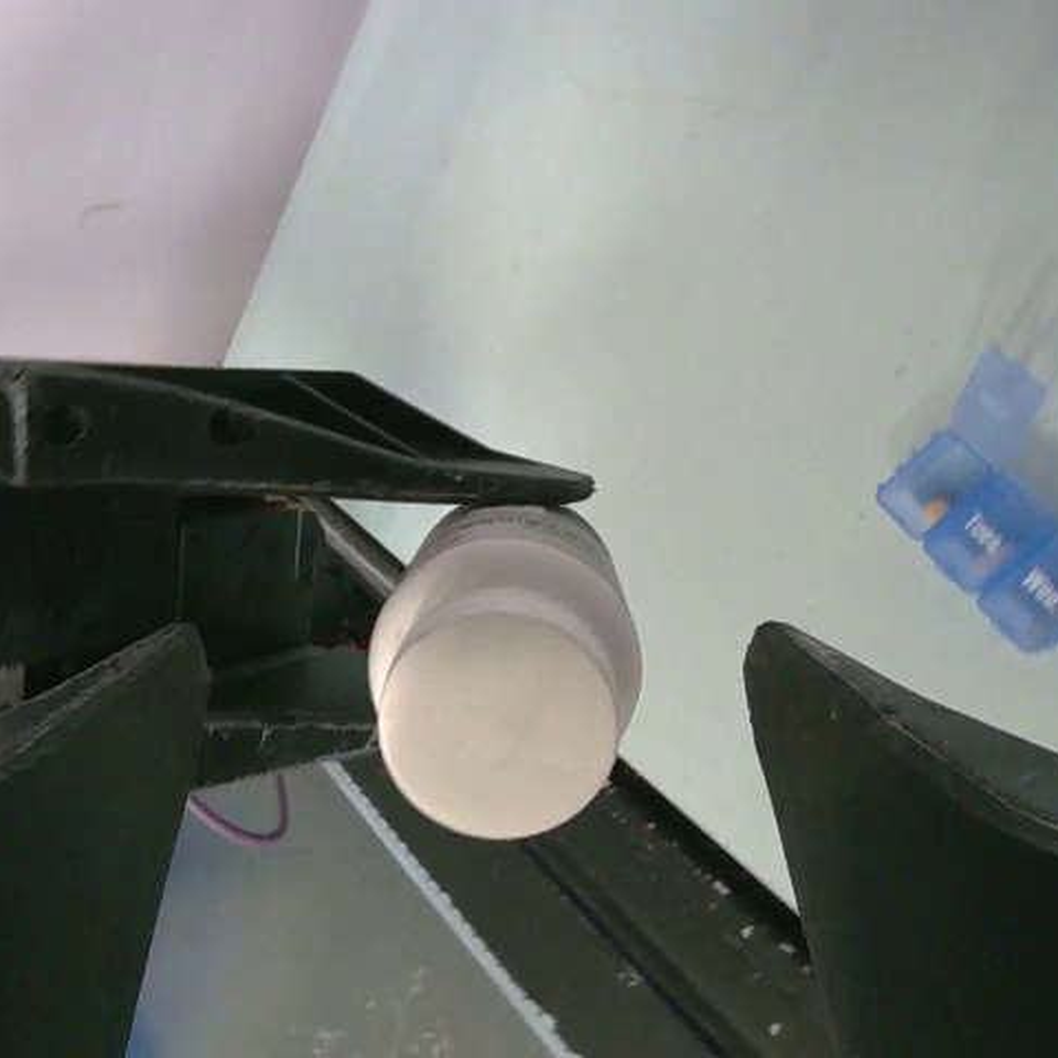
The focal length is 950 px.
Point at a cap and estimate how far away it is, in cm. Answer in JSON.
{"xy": [501, 721], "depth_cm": 15.0}
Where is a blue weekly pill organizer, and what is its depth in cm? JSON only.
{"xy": [1006, 552], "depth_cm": 34.3}
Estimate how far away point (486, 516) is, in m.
0.19
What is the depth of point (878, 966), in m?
0.10
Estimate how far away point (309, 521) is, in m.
0.25
